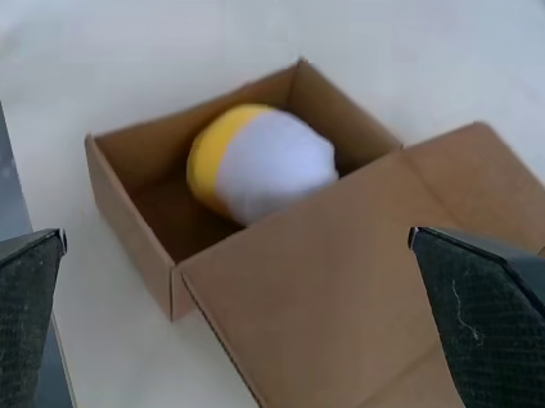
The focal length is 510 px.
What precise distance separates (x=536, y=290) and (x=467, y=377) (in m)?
0.023

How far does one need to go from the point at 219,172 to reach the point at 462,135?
132 mm

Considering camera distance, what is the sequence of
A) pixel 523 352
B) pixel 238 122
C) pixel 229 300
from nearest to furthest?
1. pixel 523 352
2. pixel 229 300
3. pixel 238 122

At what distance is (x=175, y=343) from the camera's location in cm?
25.4

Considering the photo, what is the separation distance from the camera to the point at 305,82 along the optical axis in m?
0.315

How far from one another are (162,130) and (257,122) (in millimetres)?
53

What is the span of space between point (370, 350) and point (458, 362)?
0.124 meters

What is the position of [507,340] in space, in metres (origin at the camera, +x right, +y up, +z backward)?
(0.033, -0.019, -0.075)

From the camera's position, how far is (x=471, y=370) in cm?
8.5

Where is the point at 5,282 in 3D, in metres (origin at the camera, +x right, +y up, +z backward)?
(-0.039, -0.012, -0.070)

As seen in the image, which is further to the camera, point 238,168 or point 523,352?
point 238,168

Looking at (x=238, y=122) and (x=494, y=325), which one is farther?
(x=238, y=122)

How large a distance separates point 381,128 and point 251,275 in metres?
0.125

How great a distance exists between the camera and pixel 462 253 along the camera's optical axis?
0.290 feet

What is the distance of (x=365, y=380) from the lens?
0.670 feet

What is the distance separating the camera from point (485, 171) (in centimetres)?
27.8

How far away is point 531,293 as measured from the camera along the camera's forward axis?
0.072 m

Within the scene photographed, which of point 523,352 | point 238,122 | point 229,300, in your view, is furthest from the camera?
point 238,122

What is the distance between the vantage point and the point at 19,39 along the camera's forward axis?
1.320 ft

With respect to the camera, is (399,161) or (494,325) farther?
(399,161)

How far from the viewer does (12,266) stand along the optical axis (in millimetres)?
74

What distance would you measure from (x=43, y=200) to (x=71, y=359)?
0.107 metres

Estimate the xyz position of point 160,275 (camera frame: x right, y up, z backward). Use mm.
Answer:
(-53, -33, -235)
